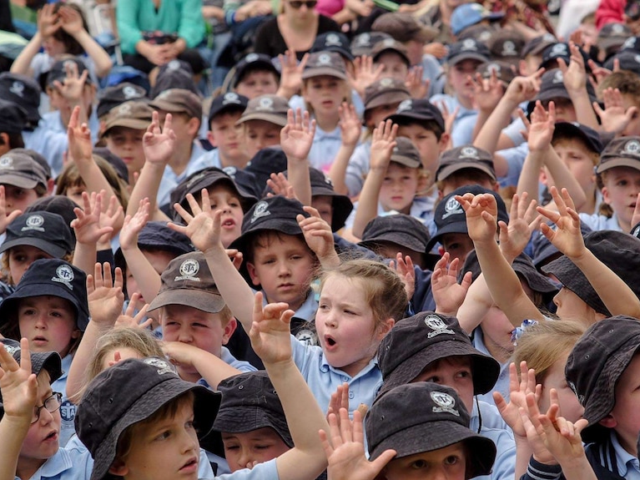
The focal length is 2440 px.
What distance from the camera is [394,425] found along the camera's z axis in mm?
7222

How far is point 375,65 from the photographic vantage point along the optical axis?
20107mm

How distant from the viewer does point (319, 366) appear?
948cm

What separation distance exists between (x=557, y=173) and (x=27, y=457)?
5.29m

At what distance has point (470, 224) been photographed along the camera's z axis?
9.11 meters

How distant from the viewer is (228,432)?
856cm

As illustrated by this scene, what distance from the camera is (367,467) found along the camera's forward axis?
6.92 m

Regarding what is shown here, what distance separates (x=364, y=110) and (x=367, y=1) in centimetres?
687

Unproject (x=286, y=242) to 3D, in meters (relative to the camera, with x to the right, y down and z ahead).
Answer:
(-0.15, 0.01, 11.31)

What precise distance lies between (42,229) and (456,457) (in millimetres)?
5141

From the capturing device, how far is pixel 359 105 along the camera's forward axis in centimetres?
1887

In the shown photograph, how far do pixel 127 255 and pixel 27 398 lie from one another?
4.10 m

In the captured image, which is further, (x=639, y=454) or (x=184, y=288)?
(x=184, y=288)

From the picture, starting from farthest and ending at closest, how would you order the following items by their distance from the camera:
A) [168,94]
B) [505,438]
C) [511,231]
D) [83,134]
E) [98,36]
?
[98,36] → [168,94] → [83,134] → [511,231] → [505,438]

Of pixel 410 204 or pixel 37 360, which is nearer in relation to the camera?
pixel 37 360

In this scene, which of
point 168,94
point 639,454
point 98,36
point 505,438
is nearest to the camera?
point 639,454

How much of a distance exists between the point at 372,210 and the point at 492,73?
329 centimetres

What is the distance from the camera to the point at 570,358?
7648 millimetres

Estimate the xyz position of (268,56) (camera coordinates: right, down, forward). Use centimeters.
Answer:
(-45, -161, 2144)

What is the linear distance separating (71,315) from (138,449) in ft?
11.9

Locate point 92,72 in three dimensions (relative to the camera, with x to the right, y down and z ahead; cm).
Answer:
(-207, -152, 2223)

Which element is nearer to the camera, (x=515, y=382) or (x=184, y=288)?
(x=515, y=382)

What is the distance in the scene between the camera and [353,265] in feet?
31.4
